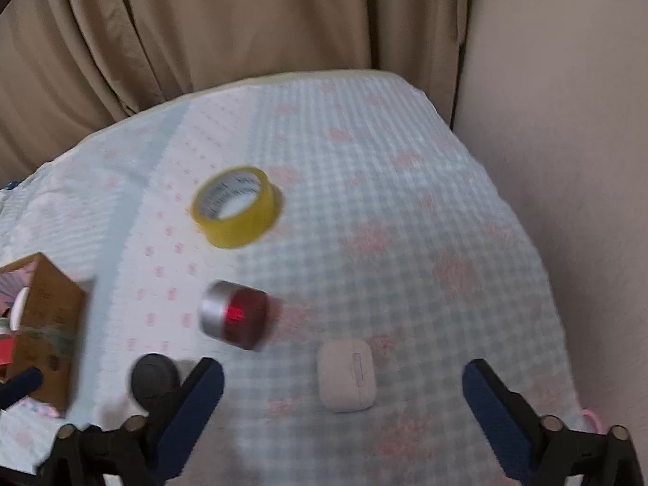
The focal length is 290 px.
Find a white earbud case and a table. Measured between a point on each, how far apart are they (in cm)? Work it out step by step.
White earbud case: pixel (346, 375), depth ≈ 21.4 cm
Table: pixel (387, 242), depth ≈ 28.4 cm
Gap in the image plane ≈ 12.0 cm
Depth gap = 28.4 - 21.4 = 7.0 cm
Total distance = sqrt(gap in the image plane^2 + depth gap^2) = sqrt(12.0^2 + 7.0^2) = 13.9 cm
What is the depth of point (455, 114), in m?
0.630
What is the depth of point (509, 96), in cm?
40.1
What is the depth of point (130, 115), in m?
0.591
